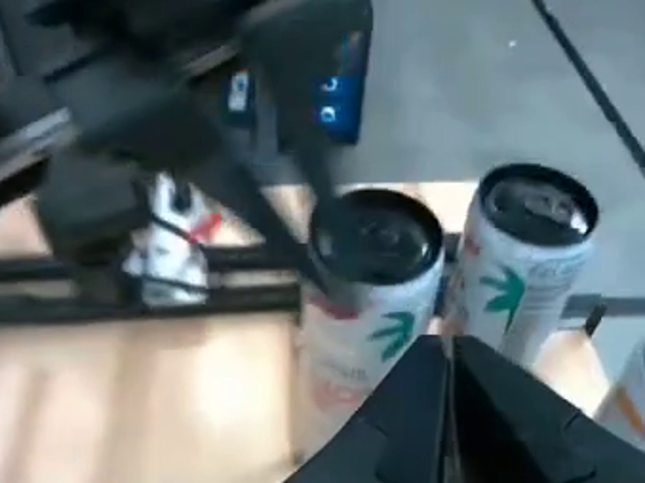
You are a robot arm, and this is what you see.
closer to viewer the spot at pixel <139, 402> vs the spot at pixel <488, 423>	the spot at pixel <488, 423>
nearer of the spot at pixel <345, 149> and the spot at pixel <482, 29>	the spot at pixel <345, 149>
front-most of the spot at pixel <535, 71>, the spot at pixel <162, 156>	the spot at pixel <162, 156>
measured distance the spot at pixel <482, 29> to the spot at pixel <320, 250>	304.8 cm
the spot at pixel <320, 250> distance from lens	16.1 cm
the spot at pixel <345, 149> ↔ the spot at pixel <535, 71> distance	106.3 cm
